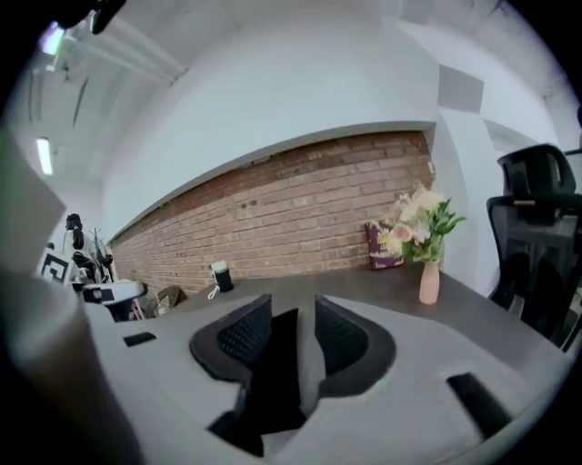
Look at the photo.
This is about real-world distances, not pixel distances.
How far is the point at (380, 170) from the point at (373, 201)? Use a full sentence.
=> The real-world distance between the point at (380, 170) and the point at (373, 201) is approximately 0.170 m.
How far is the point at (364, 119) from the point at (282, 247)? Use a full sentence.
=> The real-world distance between the point at (364, 119) and the point at (282, 247) is approximately 0.763 m.
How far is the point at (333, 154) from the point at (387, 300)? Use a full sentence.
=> The real-world distance between the point at (333, 154) and the point at (387, 300) is approximately 0.693 m.
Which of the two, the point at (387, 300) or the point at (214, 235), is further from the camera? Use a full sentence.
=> Of the point at (387, 300) and the point at (214, 235), the one sitting further away is the point at (214, 235).
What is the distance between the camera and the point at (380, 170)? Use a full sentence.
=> The camera is separated from the point at (380, 170) by 0.606 m.
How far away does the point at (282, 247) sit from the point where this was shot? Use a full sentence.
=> Along the camera's viewing axis, the point at (282, 247) is 0.761 m out.
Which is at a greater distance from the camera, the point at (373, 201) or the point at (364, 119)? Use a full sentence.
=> Between the point at (373, 201) and the point at (364, 119), the greater distance from the camera belongs to the point at (373, 201).
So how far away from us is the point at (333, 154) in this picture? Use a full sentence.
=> From where the picture was taken, the point at (333, 154) is about 0.657 m away.
